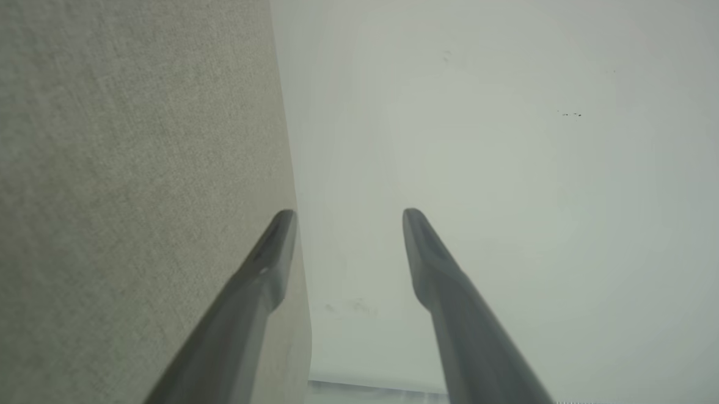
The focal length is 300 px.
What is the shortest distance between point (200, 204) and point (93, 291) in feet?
0.250

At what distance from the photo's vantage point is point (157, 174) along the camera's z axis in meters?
0.155

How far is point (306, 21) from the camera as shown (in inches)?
20.05

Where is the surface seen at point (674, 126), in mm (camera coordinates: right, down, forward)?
(621, -148, 554)

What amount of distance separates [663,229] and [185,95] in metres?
0.987

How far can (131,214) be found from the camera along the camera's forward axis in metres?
0.142

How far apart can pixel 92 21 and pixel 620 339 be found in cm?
125.9

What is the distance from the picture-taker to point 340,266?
796mm

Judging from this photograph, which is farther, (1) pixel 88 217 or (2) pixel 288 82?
(2) pixel 288 82

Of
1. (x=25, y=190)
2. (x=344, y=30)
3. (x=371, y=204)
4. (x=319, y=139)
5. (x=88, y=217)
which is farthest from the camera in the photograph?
(x=371, y=204)

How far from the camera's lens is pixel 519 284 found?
800mm

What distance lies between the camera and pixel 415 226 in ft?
0.327

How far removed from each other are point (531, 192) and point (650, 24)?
359 millimetres

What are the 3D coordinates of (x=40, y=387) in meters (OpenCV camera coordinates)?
(-0.125, 0.073, 0.109)

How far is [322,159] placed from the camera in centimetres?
66.4

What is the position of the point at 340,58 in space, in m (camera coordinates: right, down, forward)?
(-0.035, -0.263, 0.540)

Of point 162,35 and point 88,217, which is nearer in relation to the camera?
point 88,217

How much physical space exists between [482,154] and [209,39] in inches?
22.29

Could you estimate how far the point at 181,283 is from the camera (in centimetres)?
18.1

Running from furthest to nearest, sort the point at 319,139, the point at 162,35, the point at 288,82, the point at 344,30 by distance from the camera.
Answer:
the point at 319,139 > the point at 288,82 > the point at 344,30 > the point at 162,35

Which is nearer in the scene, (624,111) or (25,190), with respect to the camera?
(25,190)

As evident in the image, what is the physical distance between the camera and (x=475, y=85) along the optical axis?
0.551 metres

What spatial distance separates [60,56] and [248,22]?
0.171m
